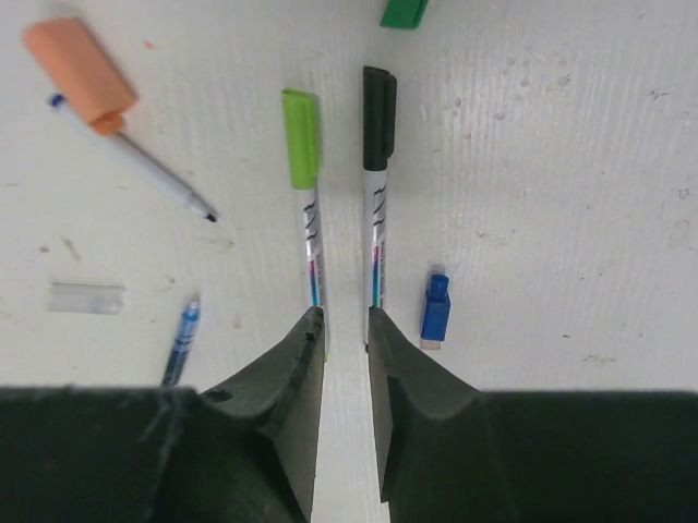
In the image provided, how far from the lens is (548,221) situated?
0.196m

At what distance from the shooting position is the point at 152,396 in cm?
3.4

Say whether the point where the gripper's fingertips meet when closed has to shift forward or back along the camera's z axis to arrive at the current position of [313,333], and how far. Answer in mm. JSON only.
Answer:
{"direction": "back", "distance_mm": 36}

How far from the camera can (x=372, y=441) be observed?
26.9cm

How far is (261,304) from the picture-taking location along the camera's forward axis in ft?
0.761

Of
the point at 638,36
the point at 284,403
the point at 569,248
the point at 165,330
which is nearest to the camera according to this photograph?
the point at 284,403

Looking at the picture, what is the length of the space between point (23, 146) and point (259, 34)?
132 mm

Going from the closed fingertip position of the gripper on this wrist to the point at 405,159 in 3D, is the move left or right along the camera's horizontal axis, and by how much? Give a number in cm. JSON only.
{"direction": "right", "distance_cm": 2.6}

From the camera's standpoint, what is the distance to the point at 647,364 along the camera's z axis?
22.4 centimetres

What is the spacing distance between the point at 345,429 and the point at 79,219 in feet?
0.639

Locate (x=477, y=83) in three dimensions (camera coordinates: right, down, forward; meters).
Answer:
(0.052, -0.075, 0.174)

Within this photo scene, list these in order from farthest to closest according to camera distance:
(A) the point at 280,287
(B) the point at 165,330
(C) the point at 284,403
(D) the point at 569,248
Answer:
(B) the point at 165,330 > (A) the point at 280,287 > (D) the point at 569,248 > (C) the point at 284,403

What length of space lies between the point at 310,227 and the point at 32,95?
0.142 m

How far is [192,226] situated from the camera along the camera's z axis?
216 mm

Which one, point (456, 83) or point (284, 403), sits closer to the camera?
point (284, 403)

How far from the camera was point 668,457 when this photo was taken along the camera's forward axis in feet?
0.102

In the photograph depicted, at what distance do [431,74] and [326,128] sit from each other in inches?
1.94

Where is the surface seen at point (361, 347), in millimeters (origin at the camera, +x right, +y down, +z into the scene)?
(6, 46, 238)

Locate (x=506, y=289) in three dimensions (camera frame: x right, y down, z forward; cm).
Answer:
(7.9, 1.3, 21.3)

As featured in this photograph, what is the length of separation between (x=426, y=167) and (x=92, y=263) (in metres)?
0.186

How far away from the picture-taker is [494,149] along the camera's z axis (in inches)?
7.28

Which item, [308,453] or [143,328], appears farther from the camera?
[143,328]

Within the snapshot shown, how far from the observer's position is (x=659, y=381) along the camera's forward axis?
0.750ft

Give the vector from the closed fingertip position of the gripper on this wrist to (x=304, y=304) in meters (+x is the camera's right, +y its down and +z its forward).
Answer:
(-0.023, 0.004, 0.080)

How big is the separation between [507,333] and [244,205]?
0.497 ft

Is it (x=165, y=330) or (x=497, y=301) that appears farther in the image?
(x=165, y=330)

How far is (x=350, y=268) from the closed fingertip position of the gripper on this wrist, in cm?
6.9
